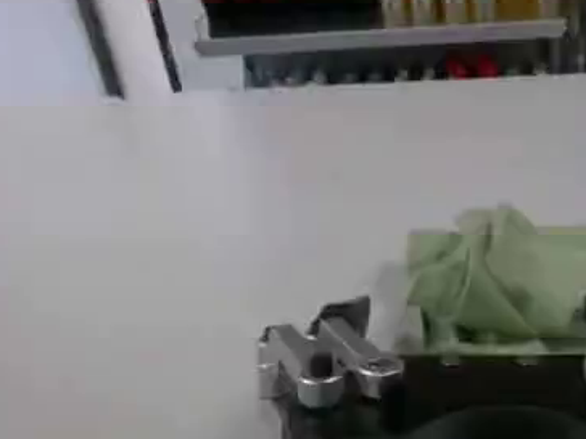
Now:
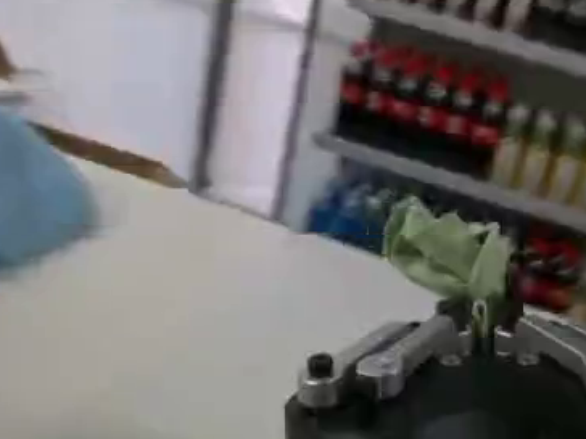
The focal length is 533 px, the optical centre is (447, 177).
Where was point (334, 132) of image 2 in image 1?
[211, 35]
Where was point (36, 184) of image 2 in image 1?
out of view
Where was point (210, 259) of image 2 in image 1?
[23, 139]
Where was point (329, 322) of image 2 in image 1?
[148, 146]
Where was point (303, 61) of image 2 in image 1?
out of view
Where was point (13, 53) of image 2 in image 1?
out of view
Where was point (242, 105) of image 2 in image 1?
[138, 57]
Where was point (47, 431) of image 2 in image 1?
out of view
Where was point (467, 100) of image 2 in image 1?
out of view
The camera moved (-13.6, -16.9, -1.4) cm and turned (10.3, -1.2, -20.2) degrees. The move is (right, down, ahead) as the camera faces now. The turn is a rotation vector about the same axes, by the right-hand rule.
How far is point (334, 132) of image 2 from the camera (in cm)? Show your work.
Match in image 1: (211, 35)
Lens distortion: small
Without the rotation = (211, 35) rotated by (-10.3, 1.2, 20.2) degrees = (278, 66)
Parallax in y = 66 − 132 = -66 px
Pixels from centre = 66 − 177 = -111 px
Depth = (focal length × move down − pixels from centre × move ahead) / parallax = (533 × (-16.9) − (-111) × (-1.4)) / (-66) = (-9007.7 − 155.4) / (-66) = -9163.1 / (-66) = 138.8 cm
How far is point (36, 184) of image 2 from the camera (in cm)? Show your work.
Match in image 1: out of view, so can't triangulate
Depth ≈ 49.0 cm
